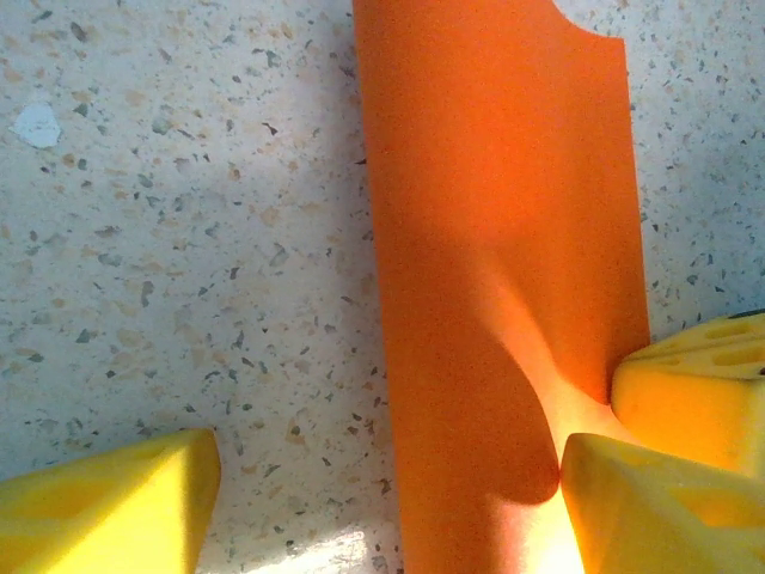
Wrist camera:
(1) How far laterally do the gripper fingers have to travel to be aligned with the orange paper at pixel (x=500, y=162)?
Solution: 2.4 cm right.
(2) you need to point at the orange paper - up or down in your camera picture?
Solution: Up.
(3) Along the approach direction, how far must the gripper still advance to reach the orange paper?
Solution: Approximately 3.5 cm.
